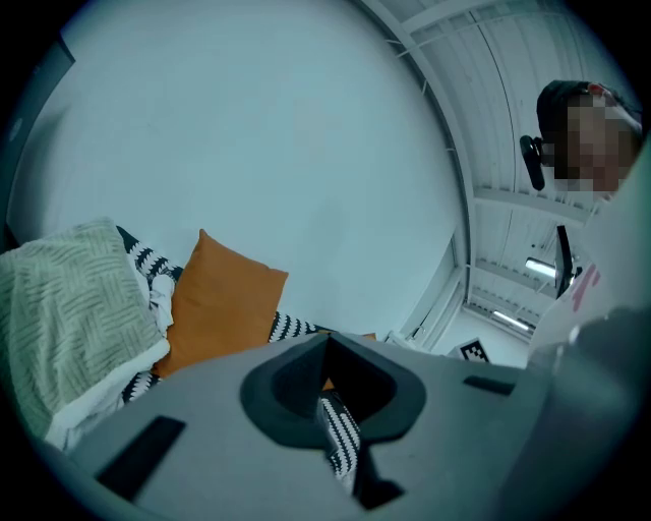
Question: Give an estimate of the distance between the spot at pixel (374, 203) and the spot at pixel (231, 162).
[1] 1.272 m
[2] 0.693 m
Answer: 2

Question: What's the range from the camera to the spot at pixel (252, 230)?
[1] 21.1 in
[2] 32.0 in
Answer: 1

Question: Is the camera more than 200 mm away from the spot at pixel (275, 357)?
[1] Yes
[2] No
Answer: 2

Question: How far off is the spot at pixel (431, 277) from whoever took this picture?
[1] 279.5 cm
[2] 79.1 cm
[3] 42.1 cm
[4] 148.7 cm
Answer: 4

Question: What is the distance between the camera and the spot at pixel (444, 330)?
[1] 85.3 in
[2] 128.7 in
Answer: 2

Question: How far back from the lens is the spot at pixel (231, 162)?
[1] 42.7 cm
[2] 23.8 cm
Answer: 1

